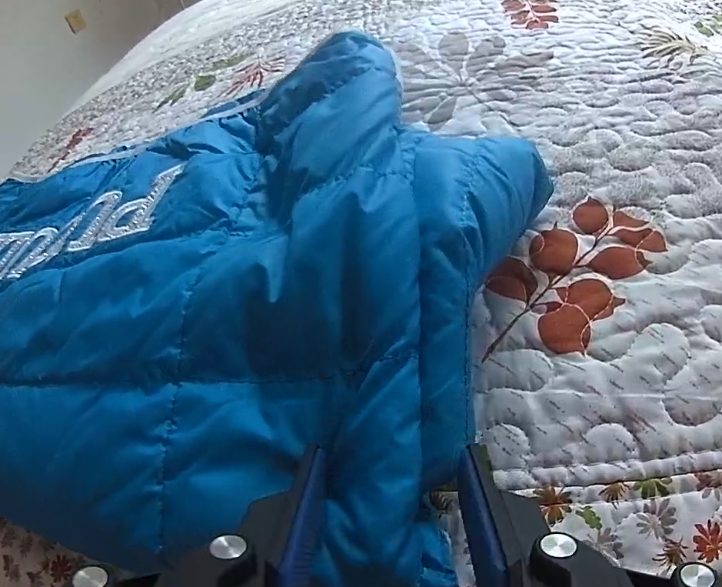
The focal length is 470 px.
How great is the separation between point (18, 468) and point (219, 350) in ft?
0.322

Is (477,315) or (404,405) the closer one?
(404,405)

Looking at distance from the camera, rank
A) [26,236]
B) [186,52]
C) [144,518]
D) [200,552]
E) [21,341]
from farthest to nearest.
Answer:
[186,52] > [26,236] > [21,341] > [144,518] > [200,552]

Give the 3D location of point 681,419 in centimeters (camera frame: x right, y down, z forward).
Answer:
(10.5, 3.9, 12.5)

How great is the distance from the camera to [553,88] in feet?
0.875

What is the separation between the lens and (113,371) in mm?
141

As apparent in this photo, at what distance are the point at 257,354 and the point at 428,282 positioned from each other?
0.056 metres

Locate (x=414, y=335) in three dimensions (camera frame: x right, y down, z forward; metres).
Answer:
(0.015, 0.012, 0.135)

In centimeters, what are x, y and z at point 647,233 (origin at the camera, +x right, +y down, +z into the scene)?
(12.2, -2.8, 17.5)

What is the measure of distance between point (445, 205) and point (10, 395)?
0.185 metres

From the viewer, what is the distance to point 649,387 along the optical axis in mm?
135

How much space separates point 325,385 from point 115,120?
0.601 m

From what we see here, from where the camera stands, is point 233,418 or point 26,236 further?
point 26,236

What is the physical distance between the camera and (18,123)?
3.928ft

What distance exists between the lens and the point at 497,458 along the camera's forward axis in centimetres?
14.1

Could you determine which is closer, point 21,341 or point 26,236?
point 21,341

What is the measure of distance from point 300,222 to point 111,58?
2.004 metres

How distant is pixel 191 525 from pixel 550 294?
0.490ft

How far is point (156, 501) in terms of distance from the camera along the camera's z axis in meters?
0.118

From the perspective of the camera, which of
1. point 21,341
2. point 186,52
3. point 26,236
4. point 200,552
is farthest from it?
point 186,52

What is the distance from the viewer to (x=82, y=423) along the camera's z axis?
0.132 meters

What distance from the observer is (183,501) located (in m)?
0.116

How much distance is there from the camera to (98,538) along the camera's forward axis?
12.4 cm
